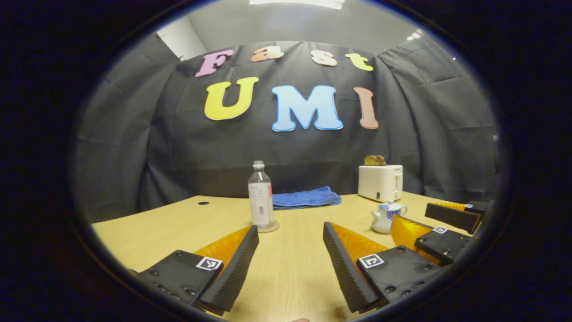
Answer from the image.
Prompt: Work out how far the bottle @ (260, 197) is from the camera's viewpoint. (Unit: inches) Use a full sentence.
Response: The depth of the bottle @ (260, 197) is 14.1 in.

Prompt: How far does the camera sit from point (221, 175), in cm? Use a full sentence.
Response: The depth of point (221, 175) is 72.1 cm.

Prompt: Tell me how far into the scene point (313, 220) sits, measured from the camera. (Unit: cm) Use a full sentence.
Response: Along the camera's viewing axis, point (313, 220) is 41.2 cm out.

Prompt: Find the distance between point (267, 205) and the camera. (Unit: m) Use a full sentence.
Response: Measured from the camera, point (267, 205) is 0.366 m away.

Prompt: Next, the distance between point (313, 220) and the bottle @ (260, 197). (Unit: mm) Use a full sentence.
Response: A string stretched from point (313, 220) to the bottle @ (260, 197) would measure 191 mm.

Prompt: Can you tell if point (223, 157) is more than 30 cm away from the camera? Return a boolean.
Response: True

